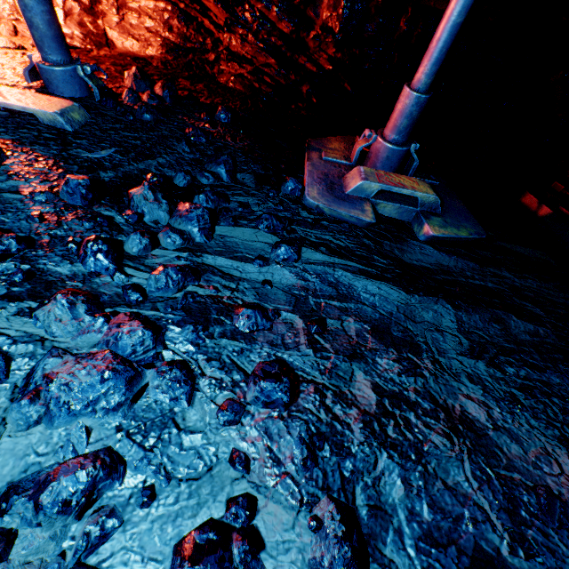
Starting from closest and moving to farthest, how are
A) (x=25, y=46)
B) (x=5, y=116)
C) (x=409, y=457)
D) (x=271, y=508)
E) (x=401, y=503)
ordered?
1. (x=271, y=508)
2. (x=401, y=503)
3. (x=409, y=457)
4. (x=5, y=116)
5. (x=25, y=46)

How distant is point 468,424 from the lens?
1456 millimetres

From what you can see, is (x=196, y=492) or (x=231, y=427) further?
(x=231, y=427)

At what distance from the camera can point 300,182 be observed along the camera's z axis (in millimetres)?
2594

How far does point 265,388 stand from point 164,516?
566 mm

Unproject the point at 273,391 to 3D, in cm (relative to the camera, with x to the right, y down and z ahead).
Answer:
(-5, 48, 127)

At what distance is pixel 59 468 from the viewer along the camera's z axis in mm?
999

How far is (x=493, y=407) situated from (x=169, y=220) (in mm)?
2337

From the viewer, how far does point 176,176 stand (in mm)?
2418

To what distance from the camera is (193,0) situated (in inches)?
156

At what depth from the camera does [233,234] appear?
7.08ft

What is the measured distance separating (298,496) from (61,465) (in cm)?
87

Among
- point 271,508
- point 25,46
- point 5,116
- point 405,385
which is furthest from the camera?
point 25,46

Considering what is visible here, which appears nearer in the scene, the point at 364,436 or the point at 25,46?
the point at 364,436

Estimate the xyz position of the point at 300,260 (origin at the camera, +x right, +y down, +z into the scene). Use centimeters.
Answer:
(11, -18, 206)

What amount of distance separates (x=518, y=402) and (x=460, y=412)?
396mm

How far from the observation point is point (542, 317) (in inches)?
85.7

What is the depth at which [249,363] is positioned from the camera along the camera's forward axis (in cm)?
146

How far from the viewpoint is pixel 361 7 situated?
12.2 ft

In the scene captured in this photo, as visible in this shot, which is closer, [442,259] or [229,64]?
[442,259]

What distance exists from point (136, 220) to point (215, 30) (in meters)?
3.95

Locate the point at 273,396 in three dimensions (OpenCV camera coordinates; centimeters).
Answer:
(-5, 50, 128)

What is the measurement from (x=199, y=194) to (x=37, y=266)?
114cm
